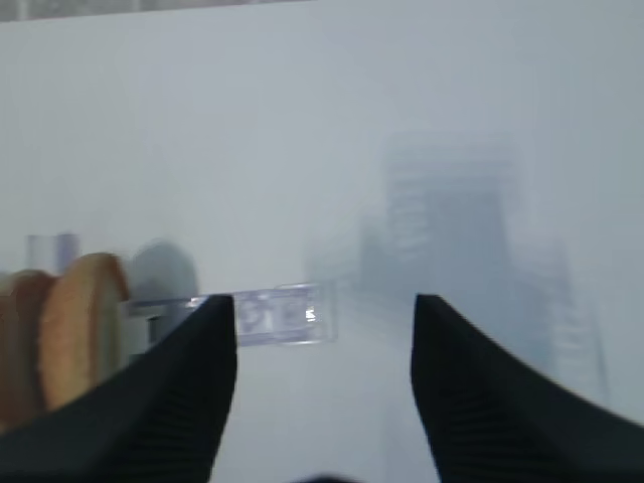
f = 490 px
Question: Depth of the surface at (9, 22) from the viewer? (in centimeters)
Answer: 31.9 cm

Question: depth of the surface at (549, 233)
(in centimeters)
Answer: 32.6 cm

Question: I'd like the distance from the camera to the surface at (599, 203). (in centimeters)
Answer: 32.8 cm

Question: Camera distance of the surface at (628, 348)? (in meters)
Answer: 0.324 m

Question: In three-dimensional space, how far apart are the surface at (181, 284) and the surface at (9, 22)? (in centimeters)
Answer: 20.2 cm

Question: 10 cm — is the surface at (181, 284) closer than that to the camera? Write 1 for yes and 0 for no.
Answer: 0

